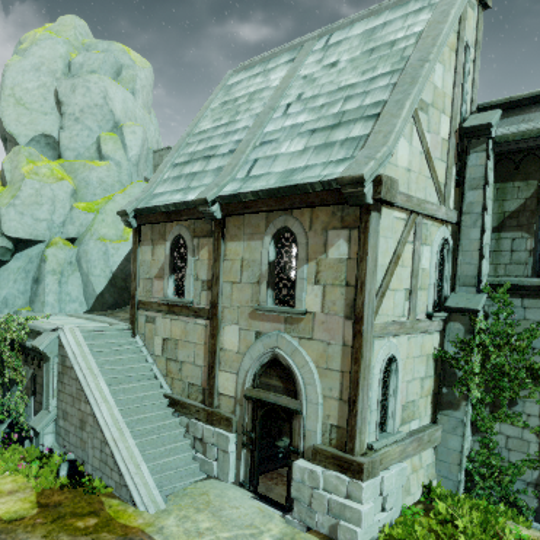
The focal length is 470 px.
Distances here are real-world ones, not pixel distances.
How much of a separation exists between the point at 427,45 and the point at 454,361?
753 centimetres

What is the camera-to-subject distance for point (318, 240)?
10701 millimetres

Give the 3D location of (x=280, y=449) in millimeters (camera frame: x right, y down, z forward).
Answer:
(247, 5270, 13455)

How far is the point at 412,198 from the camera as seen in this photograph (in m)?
11.2

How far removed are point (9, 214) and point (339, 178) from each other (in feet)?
50.4

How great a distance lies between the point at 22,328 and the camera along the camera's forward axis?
1469cm

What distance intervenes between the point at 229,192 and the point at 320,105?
132 inches

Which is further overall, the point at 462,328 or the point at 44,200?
the point at 44,200

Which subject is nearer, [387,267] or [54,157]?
[387,267]

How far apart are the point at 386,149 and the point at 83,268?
46.1 feet

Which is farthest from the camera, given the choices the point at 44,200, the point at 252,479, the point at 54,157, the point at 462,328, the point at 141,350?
the point at 54,157

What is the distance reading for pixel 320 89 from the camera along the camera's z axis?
44.1 feet

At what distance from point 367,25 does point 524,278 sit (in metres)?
8.17

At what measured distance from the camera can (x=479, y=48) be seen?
14.1 meters

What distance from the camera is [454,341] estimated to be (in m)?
12.6

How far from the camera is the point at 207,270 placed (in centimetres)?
1296

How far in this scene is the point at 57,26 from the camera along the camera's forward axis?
82.2ft

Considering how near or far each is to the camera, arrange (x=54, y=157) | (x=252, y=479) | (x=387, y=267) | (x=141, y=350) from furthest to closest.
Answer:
1. (x=54, y=157)
2. (x=141, y=350)
3. (x=252, y=479)
4. (x=387, y=267)

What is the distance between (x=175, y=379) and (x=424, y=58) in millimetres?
10348

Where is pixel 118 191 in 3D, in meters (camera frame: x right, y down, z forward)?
(-7.34, -3.74, 21.89)

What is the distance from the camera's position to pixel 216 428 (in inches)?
474

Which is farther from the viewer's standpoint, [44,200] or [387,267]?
[44,200]

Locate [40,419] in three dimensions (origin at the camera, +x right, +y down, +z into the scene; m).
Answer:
(-6.92, 4.51, 12.83)
